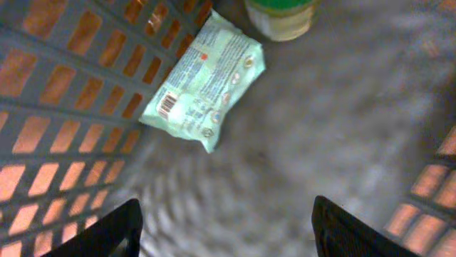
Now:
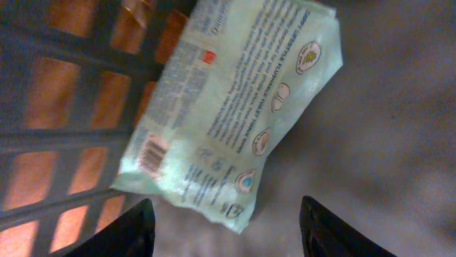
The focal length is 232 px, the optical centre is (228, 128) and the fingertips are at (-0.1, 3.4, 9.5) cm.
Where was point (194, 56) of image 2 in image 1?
[197, 55]
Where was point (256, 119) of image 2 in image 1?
[224, 86]
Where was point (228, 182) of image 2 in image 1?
[207, 115]
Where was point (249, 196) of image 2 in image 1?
[217, 126]
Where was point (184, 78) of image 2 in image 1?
[190, 65]
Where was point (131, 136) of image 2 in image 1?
[156, 92]
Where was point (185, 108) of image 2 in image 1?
[189, 79]
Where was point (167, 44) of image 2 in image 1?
[183, 48]
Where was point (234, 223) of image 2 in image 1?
[207, 141]
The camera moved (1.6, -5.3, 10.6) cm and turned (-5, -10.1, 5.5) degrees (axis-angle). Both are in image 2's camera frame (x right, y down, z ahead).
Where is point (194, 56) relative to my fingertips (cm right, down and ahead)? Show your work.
Same point in image 1: (197, 55)
Lens distortion: small
Corrected for the turn = (197, 55) rotated by (5, 10.1, -5.5) degrees = (230, 34)
Parallax in x = 230 − 194 = 36 px
Pixels from centre = 230 − 228 = 2 px
Depth = (focal length × move right − pixels from centre × move ahead) ÷ parallax = (232 × 1.6 − 2 × 10.6) ÷ 36 = (371.2 − 21.2) ÷ 36 = 350 ÷ 36 = 9.7 cm
Right of the camera = (x − centre x) × depth ÷ focal length = (194 − 228) × 9.7 ÷ 232 = -1.4 cm
Down from the camera = (y − centre y) × depth ÷ focal length = (56 − 128) × 9.7 ÷ 232 = -3.0 cm
From the fingertips = (right, down, depth) − fingertips = (-1.4, -3.0, 9.7) − (-0.1, 3.4, 9.5) = (-1.3, -6.4, 0.2) cm
Between the fingers? no
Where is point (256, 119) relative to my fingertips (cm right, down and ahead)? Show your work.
Same point in image 1: (224, 86)
Lens distortion: small
Corrected for the turn = (224, 86) rotated by (5, 10.1, -5.5) degrees = (260, 63)
Parallax in y = 63 − 119 = -56 px
Pixels from centre = 63 − 128 = -65 px
Depth = (focal length × move down − pixels from centre × move ahead) ÷ parallax = (232 × (-5.3) − (-65) × 10.6) ÷ (-56) = (-1229.6 − (-689)) ÷ (-56) = -540.6 ÷ (-56) = 9.7 cm
Right of the camera = (x − centre x) × depth ÷ focal length = (256 − 228) × 9.7 ÷ 232 = 1.2 cm
Down from the camera = (y − centre y) × depth ÷ focal length = (119 − 128) × 9.7 ÷ 232 = -0.4 cm
From the fingertips = (right, down, depth) − fingertips = (1.2, -0.4, 9.7) − (-0.1, 3.4, 9.5) = (1.3, -3.8, 0.2) cm
Between the fingers? no
